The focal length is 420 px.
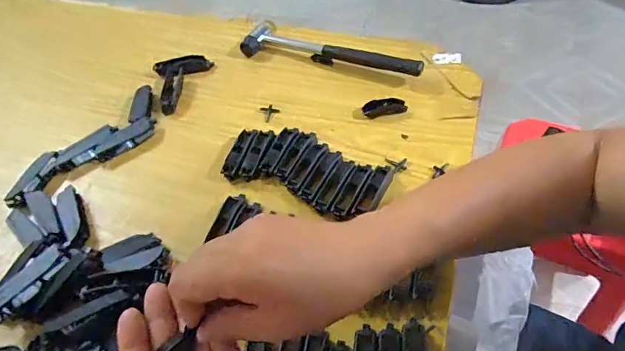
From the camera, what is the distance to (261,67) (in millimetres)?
567

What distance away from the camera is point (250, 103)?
0.522 meters

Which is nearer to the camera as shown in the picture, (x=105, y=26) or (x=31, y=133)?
(x=31, y=133)

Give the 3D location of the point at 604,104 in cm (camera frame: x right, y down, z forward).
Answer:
(125.7, -30.6, 179.1)

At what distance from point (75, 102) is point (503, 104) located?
70.68 inches

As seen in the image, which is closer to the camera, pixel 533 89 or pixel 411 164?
pixel 411 164

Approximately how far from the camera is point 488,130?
4.837 feet

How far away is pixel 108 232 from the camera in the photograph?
16.23 inches

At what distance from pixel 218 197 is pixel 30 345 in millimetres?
191

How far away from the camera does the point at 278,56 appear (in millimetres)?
574

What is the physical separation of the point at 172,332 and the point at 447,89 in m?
0.406

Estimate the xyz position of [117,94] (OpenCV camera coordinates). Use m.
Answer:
(-0.255, -0.105, 0.562)

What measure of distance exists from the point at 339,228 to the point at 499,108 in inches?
74.13

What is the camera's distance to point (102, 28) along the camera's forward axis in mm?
655

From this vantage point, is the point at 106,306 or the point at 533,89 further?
the point at 533,89

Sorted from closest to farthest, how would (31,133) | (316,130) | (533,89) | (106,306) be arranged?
(106,306) < (316,130) < (31,133) < (533,89)

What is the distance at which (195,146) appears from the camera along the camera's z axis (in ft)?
1.584

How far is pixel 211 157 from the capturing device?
47.1 centimetres

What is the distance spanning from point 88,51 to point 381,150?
1.522 ft

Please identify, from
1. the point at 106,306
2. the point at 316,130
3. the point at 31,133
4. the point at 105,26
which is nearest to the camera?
the point at 106,306

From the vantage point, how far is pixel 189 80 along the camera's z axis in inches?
21.84

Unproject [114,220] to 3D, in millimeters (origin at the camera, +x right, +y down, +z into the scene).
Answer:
(-194, 44, 421)

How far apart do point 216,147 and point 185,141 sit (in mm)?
39
